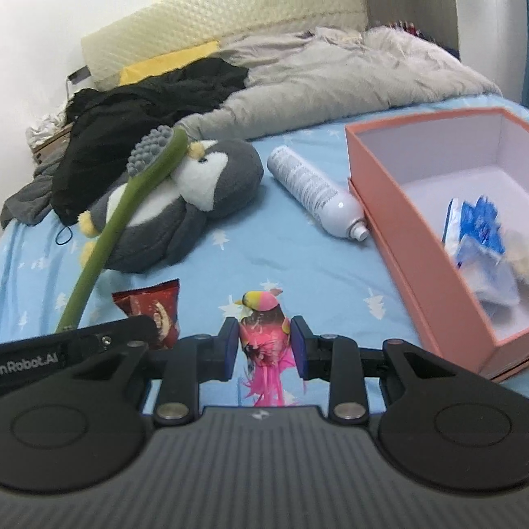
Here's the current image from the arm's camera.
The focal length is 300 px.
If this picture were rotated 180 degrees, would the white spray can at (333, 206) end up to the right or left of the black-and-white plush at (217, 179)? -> Left.
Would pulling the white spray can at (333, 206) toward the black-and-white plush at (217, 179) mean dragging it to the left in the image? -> Yes.
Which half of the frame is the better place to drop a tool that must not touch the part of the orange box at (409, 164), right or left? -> Left.
